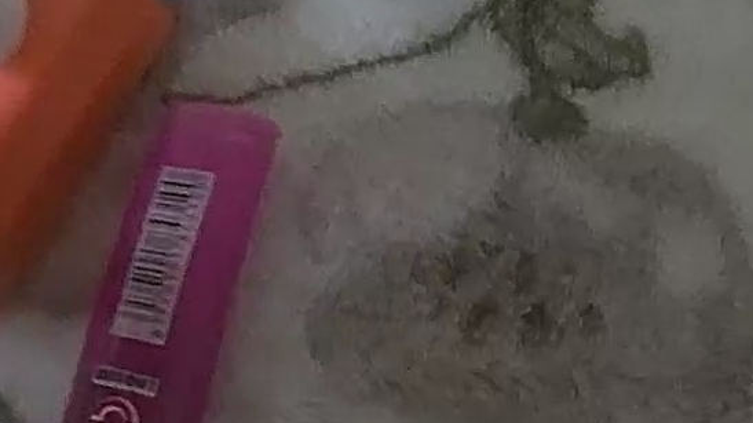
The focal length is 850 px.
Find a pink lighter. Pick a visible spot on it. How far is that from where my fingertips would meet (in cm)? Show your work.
Where the fingertips would meet: at (395, 418), depth ~ 12.9 cm
Pink lighter: at (156, 324), depth ~ 11.2 cm
Forward = object depth - fingertip depth = 11.2 - 12.9 = -1.7 cm
Right of the fingertips ~ -3.3 cm
Down from the fingertips ~ -1.7 cm
Total distance = sqrt(forward**2 + right**2 + down**2) = sqrt((-1.7)**2 + (-3.3)**2 + (-1.7)**2) = 4.1 cm
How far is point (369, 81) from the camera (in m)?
0.14
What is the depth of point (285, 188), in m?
0.13
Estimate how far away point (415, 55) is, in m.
0.14
